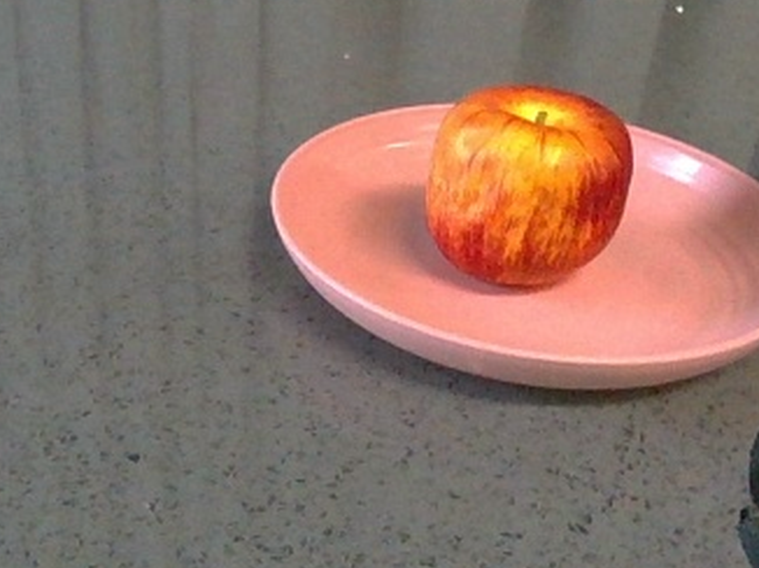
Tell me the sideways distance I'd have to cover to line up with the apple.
Close to 7.8 cm to the right.
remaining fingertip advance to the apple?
19.4 cm in the pointing direction.
